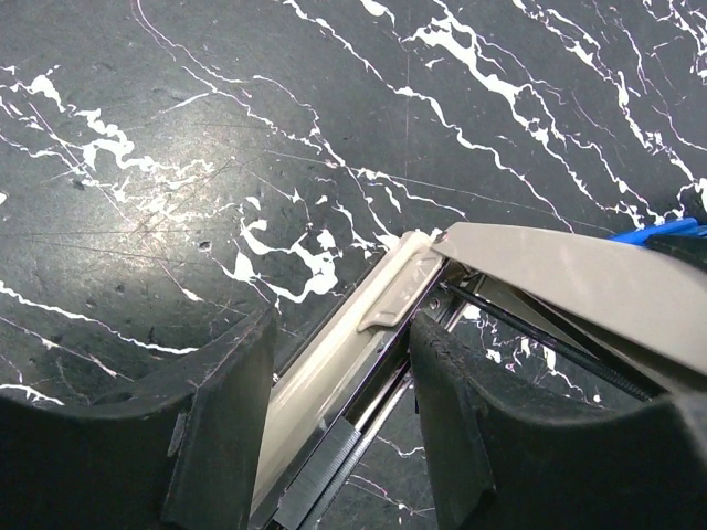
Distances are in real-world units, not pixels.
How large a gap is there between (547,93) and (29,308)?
249 millimetres

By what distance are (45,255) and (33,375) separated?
0.04 m

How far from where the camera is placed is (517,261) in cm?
12.4

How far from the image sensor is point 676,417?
0.108 ft

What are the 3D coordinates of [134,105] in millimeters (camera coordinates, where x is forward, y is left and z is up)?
(141, 70, 53)

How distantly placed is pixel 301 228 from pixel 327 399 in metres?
0.06

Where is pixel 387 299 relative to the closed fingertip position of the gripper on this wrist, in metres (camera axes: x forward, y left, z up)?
(0.007, -0.017, 0.007)

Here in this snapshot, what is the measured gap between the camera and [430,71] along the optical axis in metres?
0.20

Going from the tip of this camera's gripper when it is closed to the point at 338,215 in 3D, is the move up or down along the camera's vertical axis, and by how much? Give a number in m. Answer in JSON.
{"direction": "up", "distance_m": 0.039}

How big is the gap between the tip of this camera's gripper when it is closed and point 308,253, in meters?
0.03

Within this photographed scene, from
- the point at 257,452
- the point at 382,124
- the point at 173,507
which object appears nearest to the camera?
the point at 173,507

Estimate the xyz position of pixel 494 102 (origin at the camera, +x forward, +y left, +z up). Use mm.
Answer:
(212, -73, 81)

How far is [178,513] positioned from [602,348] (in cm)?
9.9

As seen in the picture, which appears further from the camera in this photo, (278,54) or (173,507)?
(278,54)

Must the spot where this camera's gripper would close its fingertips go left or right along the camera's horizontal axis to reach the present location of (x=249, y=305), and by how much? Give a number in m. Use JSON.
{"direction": "left", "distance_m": 0.032}

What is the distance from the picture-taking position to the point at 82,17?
0.14 metres

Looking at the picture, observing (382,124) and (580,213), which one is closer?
(382,124)

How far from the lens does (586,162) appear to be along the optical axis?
0.24m

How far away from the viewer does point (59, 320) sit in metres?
0.13

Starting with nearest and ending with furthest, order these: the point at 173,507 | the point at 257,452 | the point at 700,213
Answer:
the point at 173,507 → the point at 257,452 → the point at 700,213

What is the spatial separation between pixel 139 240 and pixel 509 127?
0.18m

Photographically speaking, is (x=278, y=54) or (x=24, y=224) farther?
(x=278, y=54)

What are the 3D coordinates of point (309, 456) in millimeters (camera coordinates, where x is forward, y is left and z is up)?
(133, 11, -58)

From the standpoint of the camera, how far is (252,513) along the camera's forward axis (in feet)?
0.40

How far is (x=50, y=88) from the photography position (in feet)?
0.43

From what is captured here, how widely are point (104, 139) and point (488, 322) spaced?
17.0 cm

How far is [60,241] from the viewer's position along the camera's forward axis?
0.13 meters
